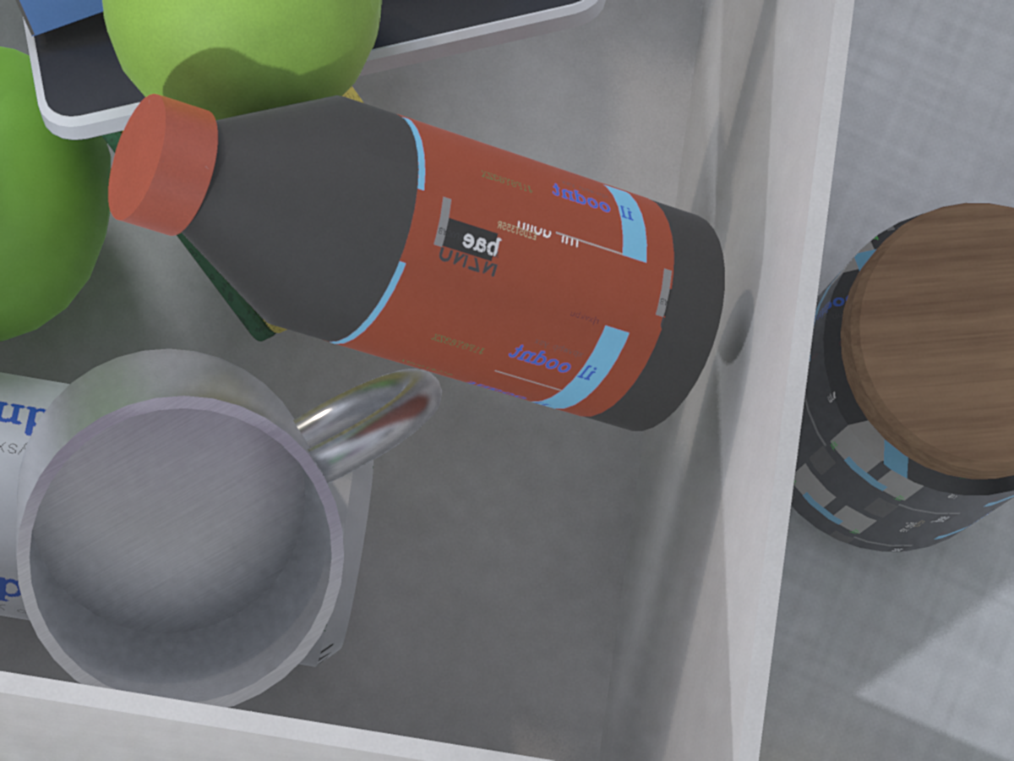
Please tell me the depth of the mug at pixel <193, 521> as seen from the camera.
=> About 83.6 centimetres
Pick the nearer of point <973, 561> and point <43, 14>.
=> Point <43, 14>
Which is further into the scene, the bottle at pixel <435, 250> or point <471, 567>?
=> Point <471, 567>
